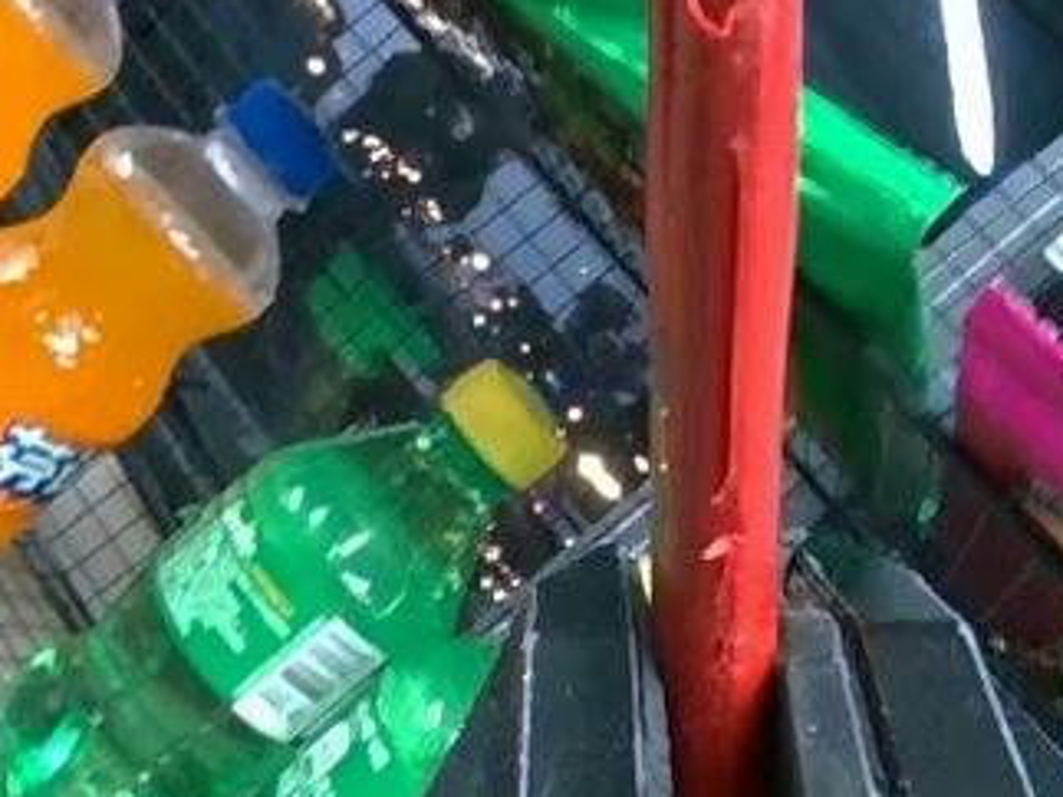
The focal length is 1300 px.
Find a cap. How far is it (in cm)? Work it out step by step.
Position in the image: (488, 400)
Edges: (464, 372), (548, 473)
Span in pixels = √((548 − 464)² + (473 − 372)²) = 131 px
Physical span ≈ 3.0 cm
Distance from the camera = focal length × physical span / span in pixels = 1300 × 3.0 / 131 = 29.8 cm
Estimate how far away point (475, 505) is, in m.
0.307
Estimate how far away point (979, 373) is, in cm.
15.7
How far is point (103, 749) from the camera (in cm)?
29.2
